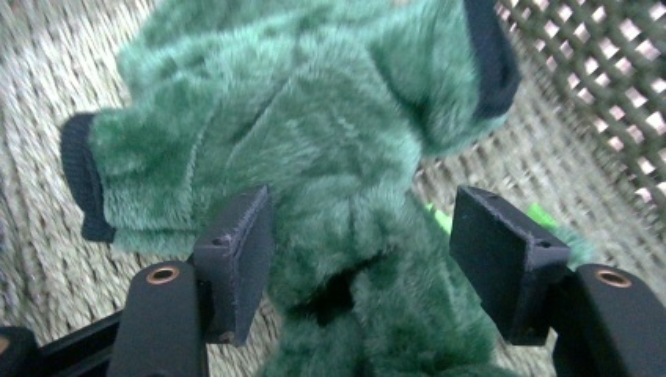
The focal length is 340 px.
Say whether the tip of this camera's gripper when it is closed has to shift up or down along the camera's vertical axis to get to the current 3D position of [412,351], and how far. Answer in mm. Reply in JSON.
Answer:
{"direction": "down", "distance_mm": 43}

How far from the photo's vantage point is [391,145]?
0.12m

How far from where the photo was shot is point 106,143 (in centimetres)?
11.8

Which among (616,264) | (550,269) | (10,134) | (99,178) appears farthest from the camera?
(10,134)

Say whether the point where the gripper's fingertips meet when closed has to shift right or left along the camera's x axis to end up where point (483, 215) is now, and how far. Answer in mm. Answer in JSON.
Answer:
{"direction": "right", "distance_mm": 27}

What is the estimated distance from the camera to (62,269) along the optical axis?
154mm

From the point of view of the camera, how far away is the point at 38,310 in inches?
5.89

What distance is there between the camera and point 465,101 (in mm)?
112

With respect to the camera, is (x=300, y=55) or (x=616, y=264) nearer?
(x=300, y=55)

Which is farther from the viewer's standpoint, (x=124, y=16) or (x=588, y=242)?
(x=124, y=16)

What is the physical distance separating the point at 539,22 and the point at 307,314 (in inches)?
6.27

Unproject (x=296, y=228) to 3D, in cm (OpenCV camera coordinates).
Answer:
(-1.1, 1.2, 10.5)

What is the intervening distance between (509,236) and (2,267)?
0.21 meters

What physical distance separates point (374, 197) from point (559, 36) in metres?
0.11

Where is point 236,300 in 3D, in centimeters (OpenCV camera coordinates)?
(-2.0, 2.3, 6.9)

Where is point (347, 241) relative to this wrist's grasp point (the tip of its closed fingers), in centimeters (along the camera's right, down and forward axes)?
(-0.5, 1.0, -0.2)

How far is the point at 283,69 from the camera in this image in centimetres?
12.3

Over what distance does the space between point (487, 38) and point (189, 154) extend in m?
0.11

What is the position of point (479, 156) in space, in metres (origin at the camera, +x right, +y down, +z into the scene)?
(0.068, -0.015, 0.158)

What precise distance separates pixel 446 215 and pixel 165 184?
0.383 ft

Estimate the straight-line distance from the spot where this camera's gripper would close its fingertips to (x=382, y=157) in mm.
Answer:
19

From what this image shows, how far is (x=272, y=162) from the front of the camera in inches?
4.59

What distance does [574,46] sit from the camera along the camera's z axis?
0.14 meters

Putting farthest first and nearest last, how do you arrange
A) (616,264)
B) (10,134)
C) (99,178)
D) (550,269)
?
(10,134) > (616,264) > (99,178) > (550,269)

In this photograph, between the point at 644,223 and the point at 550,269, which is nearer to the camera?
the point at 550,269

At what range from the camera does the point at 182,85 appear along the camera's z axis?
124mm

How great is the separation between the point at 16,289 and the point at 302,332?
0.447 feet
